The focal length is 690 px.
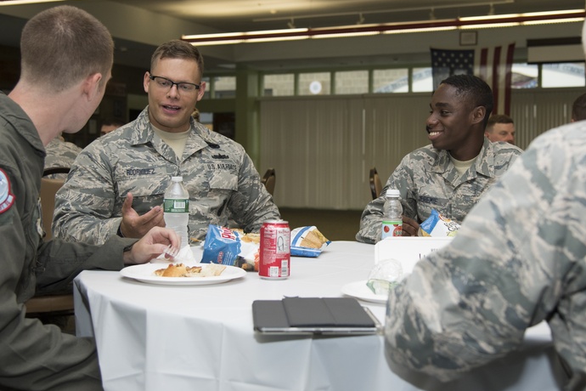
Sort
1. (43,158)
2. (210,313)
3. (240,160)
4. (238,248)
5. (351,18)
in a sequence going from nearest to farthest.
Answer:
(210,313)
(43,158)
(238,248)
(240,160)
(351,18)

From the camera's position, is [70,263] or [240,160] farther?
[240,160]

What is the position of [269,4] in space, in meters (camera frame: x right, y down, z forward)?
(-0.41, -3.33, 11.89)

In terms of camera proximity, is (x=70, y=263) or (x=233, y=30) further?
(x=233, y=30)

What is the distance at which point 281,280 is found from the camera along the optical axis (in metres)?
1.90

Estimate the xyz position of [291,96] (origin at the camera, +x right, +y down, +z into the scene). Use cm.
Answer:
(-3, -248, 1710)

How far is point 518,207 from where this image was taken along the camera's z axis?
3.24 feet

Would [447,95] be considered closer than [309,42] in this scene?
Yes

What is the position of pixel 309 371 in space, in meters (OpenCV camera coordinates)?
(0.03, 0.34, 1.35)

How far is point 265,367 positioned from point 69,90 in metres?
0.90

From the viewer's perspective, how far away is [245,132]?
17076mm

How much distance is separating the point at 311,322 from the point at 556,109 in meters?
14.2

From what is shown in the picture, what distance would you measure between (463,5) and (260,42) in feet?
17.7

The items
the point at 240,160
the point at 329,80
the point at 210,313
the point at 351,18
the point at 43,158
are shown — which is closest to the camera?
the point at 210,313

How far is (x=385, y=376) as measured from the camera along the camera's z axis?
1297 mm

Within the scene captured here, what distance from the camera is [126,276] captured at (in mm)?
1876

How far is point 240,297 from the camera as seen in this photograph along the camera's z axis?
1645mm

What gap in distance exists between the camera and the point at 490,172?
3.25m

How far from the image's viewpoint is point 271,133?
17.5 metres

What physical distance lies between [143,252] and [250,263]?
327mm

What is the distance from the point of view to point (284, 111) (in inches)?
677

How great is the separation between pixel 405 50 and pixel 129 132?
11.6 metres

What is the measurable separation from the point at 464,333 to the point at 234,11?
1218 centimetres
